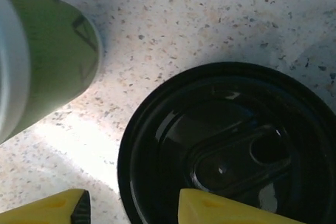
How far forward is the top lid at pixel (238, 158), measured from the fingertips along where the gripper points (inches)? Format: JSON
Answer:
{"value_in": 1.0}
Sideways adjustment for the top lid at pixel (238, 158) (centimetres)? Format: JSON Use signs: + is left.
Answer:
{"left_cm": -4.3}
